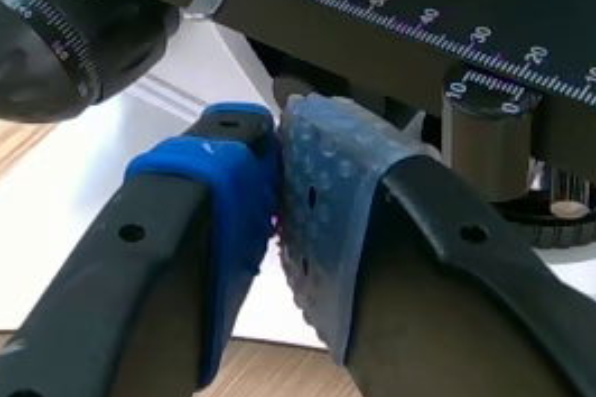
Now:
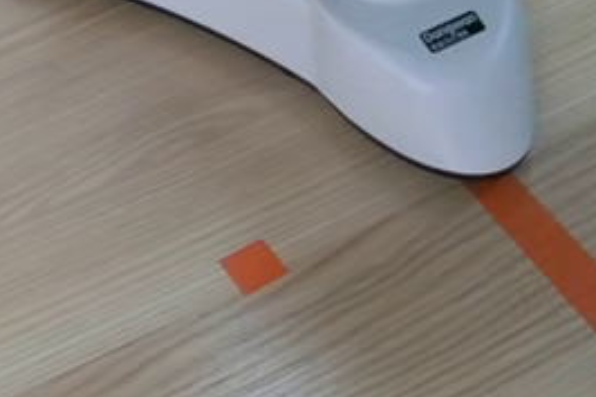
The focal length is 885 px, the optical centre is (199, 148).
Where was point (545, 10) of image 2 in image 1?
out of view
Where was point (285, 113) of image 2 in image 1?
out of view
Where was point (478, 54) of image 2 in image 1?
out of view
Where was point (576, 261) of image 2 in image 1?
out of view
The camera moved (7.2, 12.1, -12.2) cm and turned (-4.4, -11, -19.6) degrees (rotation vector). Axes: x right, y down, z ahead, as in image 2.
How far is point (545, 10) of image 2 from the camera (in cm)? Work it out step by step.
In image 1: out of view, so can't triangulate
Estimated depth ≈ 41.0 cm
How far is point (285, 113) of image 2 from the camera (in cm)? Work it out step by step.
In image 1: out of view, so can't triangulate
Estimated depth ≈ 38.9 cm
